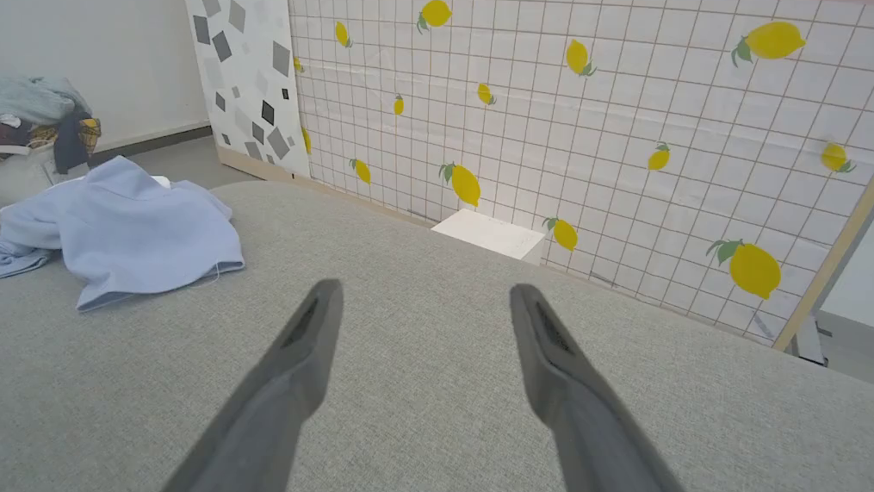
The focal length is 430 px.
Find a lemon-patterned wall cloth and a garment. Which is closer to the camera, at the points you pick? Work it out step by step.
Lemon-patterned wall cloth: at (661, 123), depth ≈ 72.6 cm
Garment: at (145, 235), depth ≈ 39.1 cm
Depths: 39.1 < 72.6
Closer: garment
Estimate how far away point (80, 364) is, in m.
0.310
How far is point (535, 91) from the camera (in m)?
0.834
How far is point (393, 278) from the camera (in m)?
0.404
